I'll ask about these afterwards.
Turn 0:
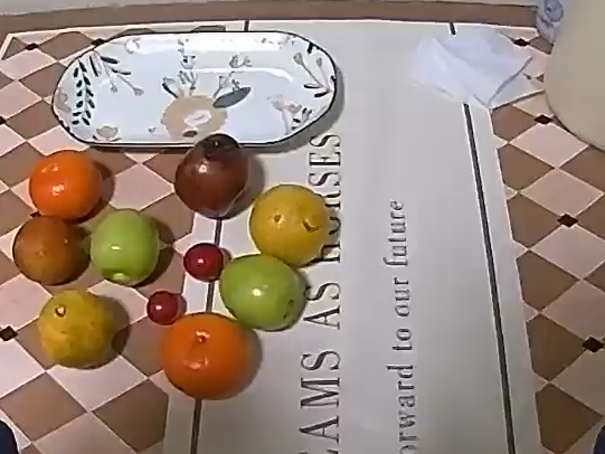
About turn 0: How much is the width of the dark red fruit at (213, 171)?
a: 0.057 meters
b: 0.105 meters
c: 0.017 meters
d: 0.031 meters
a
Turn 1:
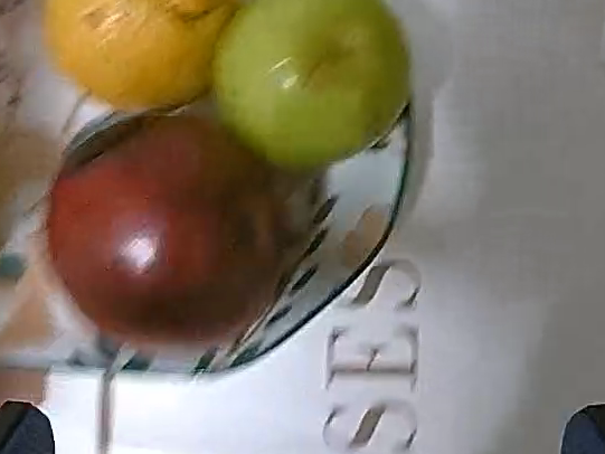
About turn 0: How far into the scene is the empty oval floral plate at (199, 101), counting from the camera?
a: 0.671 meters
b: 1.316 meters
a
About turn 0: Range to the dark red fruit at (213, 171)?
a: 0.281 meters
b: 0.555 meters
b
